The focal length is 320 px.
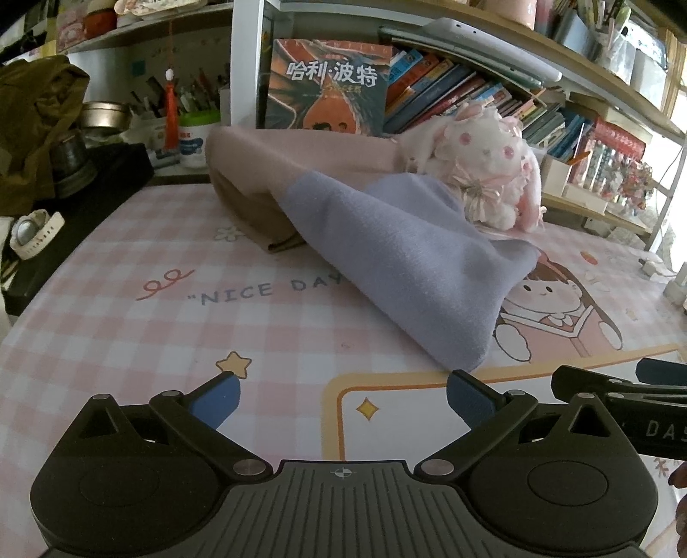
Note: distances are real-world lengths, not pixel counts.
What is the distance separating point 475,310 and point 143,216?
1.346 feet

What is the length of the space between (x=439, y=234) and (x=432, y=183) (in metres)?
0.148

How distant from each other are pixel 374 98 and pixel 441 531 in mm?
434

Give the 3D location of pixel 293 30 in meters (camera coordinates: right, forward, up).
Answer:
(-0.110, 0.503, 0.566)

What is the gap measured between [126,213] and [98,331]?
9.23 inches

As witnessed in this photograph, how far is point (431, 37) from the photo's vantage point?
0.355 m

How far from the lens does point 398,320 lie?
23.7cm

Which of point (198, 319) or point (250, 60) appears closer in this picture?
point (198, 319)

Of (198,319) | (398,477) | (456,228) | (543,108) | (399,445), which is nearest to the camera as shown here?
(398,477)

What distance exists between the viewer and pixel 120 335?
0.215m

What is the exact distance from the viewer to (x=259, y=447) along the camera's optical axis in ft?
0.555

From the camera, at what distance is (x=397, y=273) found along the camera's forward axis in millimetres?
228

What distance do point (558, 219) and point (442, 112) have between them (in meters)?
0.335

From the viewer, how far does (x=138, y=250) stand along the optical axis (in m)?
0.305

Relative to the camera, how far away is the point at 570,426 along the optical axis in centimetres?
6.4

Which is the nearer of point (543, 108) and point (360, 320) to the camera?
point (360, 320)

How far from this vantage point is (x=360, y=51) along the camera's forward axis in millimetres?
331

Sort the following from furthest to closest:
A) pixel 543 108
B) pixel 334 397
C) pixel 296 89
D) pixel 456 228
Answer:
pixel 543 108
pixel 296 89
pixel 456 228
pixel 334 397

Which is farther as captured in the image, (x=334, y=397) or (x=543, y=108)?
(x=543, y=108)

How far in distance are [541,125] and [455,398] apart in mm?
596

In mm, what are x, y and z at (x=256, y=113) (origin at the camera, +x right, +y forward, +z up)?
(-126, 390, 258)

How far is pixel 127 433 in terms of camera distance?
0.063 meters

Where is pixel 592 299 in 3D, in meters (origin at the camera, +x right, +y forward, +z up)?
(0.318, 0.323, -0.004)
